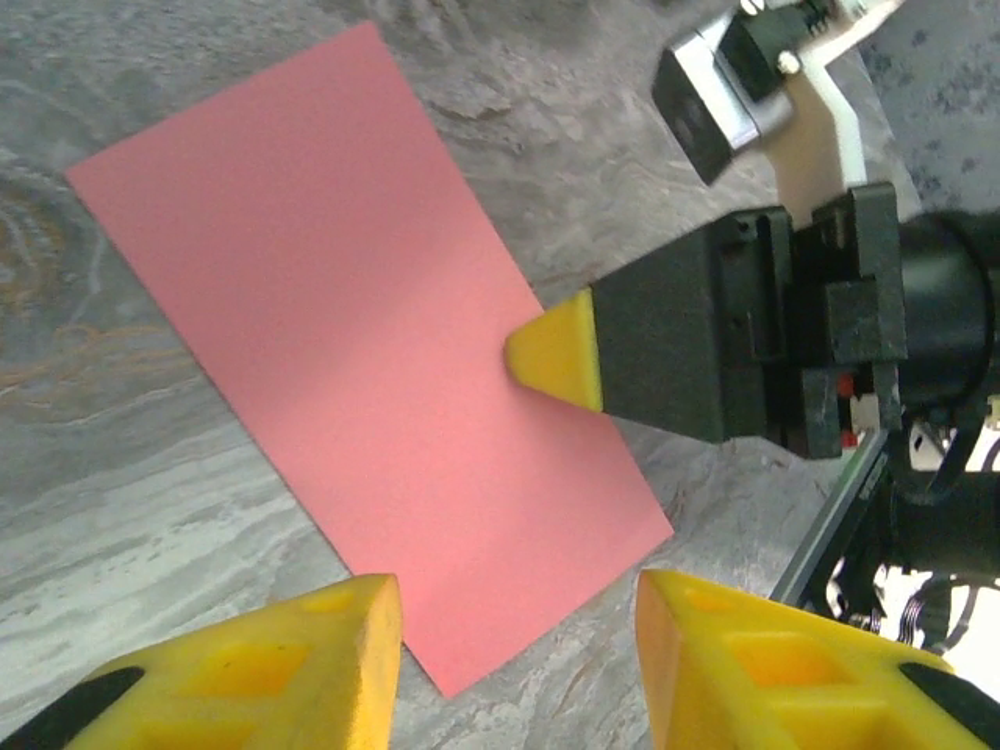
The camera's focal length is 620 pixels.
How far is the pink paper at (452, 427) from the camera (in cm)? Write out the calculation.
Actual size ≈ 21.4 cm
Edges: (217, 97), (580, 606)
Size in pixels = sqrt((580 - 217)^2 + (606 - 97)^2) = 625 px
Distance from the camera = focal length * actual size / size in pixels = 620 * 21.4 / 625 = 21.2 cm
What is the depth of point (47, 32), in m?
0.169
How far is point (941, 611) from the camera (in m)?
0.395
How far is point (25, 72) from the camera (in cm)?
16.5
